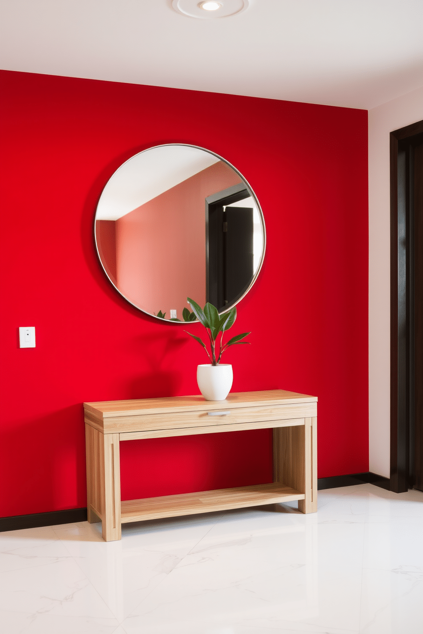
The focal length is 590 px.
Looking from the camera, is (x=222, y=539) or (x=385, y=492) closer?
(x=222, y=539)

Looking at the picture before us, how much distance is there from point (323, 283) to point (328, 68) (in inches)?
48.8

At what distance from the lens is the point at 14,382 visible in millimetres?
3000

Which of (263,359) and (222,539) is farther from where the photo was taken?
(263,359)

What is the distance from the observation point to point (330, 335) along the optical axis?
3680 millimetres

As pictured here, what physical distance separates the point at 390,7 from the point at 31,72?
1.76 m

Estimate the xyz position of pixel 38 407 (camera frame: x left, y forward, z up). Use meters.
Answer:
(0.89, 3.04, -0.47)

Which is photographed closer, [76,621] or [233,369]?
[76,621]

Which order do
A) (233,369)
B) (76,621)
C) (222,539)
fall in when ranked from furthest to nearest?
(233,369) > (222,539) > (76,621)

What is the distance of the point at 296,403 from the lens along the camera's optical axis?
315 cm

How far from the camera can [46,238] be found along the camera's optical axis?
306 centimetres

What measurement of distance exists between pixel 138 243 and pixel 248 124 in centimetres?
99

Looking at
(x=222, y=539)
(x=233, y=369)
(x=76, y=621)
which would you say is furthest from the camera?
(x=233, y=369)

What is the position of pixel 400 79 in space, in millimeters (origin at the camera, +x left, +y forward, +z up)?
(-1035, 3234, 1298)

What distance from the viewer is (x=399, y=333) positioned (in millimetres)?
3518

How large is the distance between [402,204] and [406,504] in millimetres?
1734

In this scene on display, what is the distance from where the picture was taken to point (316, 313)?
364 centimetres

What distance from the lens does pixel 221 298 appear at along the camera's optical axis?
3.38m

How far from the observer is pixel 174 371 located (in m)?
3.33

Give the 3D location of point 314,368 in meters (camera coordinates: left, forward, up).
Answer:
(-0.63, 3.63, -0.32)

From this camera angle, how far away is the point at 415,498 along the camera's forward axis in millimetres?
3414

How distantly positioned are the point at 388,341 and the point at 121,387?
1636mm

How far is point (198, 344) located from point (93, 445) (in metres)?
0.82
